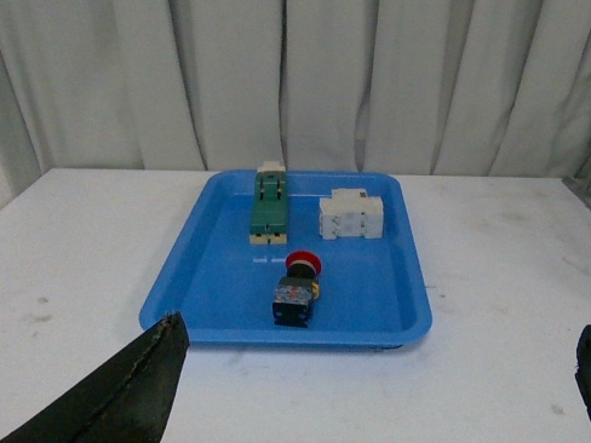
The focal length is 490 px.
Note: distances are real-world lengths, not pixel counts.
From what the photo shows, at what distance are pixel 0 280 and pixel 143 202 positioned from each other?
0.202 metres

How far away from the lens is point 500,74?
64.0 cm

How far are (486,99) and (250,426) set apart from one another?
1.731 ft

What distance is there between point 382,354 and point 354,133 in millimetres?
360

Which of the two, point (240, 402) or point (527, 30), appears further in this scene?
point (527, 30)

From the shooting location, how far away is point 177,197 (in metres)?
0.708

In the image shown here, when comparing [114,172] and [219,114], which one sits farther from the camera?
[114,172]

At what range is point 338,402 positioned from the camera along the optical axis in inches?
15.72

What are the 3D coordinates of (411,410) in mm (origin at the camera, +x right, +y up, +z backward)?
(95, -155, -390)

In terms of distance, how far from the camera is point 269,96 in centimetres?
67.5

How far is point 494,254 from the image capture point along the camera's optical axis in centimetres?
56.8

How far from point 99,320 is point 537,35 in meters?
0.618

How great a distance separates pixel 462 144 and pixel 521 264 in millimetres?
224

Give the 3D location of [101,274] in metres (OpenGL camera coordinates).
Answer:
(-0.218, -0.059, -0.560)

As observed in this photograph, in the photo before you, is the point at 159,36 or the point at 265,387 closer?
the point at 265,387

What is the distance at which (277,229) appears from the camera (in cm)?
58.3

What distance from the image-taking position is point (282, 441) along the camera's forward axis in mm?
371

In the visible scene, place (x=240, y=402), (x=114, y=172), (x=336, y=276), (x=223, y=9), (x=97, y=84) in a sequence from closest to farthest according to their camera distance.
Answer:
1. (x=240, y=402)
2. (x=336, y=276)
3. (x=223, y=9)
4. (x=97, y=84)
5. (x=114, y=172)

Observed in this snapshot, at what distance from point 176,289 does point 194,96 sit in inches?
12.41

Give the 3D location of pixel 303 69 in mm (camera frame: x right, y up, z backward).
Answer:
(11, 204, -649)

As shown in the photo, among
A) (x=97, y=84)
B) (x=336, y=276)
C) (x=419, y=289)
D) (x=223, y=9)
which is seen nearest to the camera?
(x=419, y=289)

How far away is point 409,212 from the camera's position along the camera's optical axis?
654mm

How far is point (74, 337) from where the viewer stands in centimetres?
47.6
